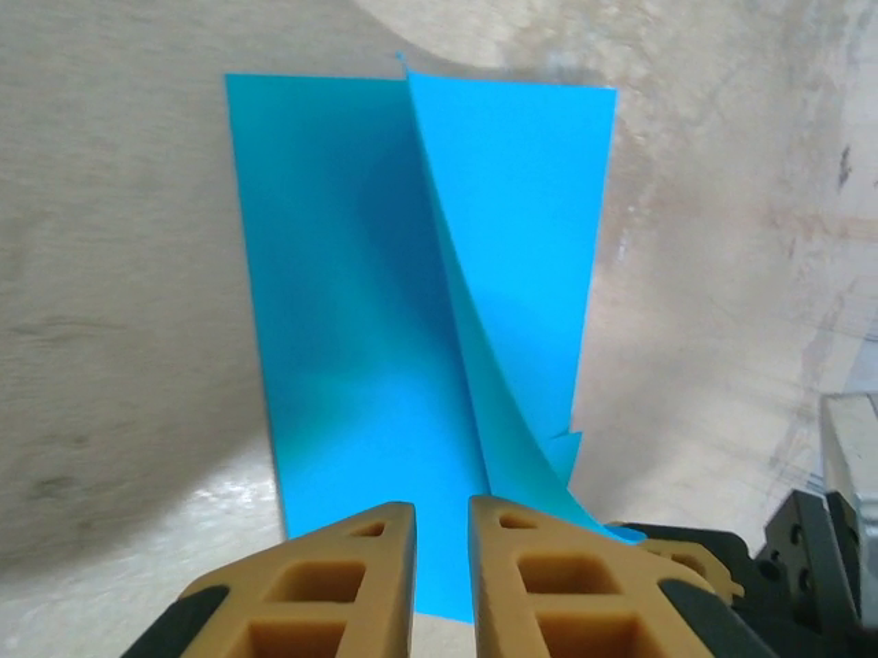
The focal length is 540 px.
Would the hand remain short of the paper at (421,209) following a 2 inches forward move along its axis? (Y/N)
N
